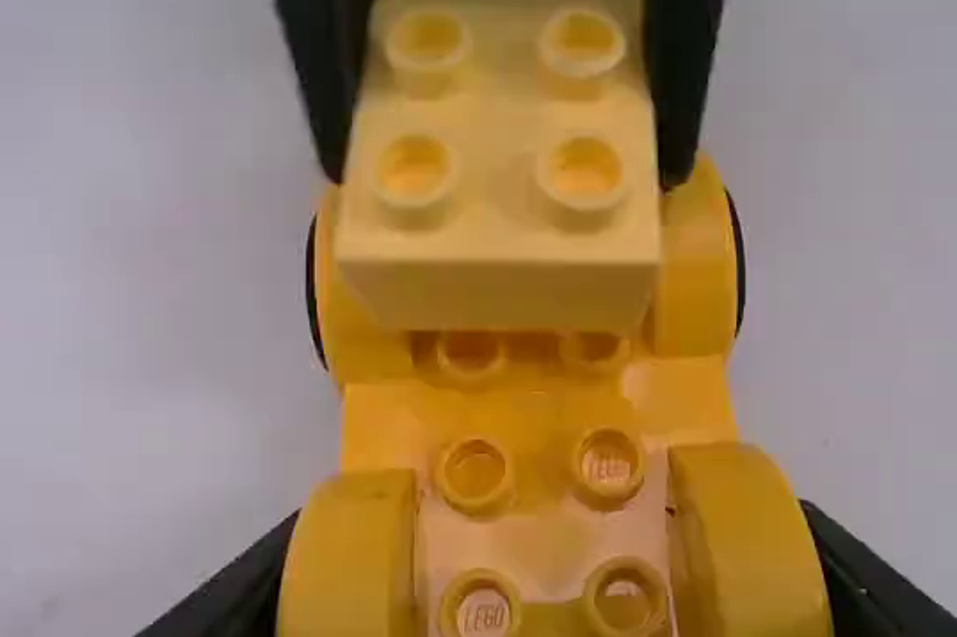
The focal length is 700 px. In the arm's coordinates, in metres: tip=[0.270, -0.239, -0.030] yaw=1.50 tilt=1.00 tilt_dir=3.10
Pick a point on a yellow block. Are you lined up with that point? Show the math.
Yellow block: at (498, 198)
Where the gripper would land if lowered vertically: (556, 541)
Offset right in the picture ≈ -0.003 m
Offset up in the picture ≈ 0.025 m
Picture right, in the arm's axes = (cos(yaw), sin(yaw)) = (cos(1.50), sin(1.50)) = (0.071, 0.997)
Picture up, in the arm's axes = (-sin(yaw), cos(yaw)) = (-0.997, 0.071)
Move = offset right × picture right + offset up × picture up = -0.003 × (0.071, 0.997) + 0.025 × (-0.997, 0.071) = (-0.025, -0.001) m
Target = tip + move = (0.270, -0.239) + (-0.025, -0.001) = (0.245, -0.240) m
Distance to move = √((-0.025)² + (-0.001)²) = 0.025 m
Lined up (within 0.02 m)? 0.025 ≥ 0.02, so no
